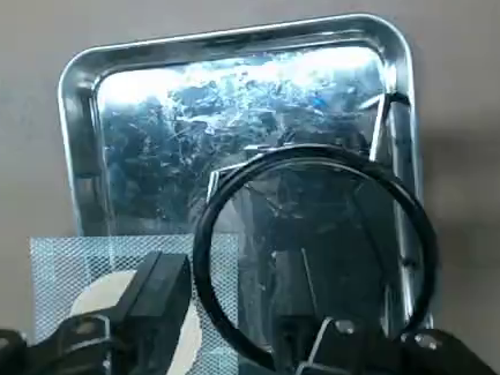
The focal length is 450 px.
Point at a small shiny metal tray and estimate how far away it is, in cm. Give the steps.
Position in the image: (161, 113)
Edges: (65, 149), (414, 103)
Span in the image = √((414 - 65)² + (149 - 103)²) = 352 px
True span ≈ 20.5 cm
Depth = focal length × true span / span in the image = 450 × 20.5 / 352 = 26.2 cm
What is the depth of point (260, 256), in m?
0.276
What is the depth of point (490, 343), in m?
0.261
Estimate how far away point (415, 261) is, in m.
0.256
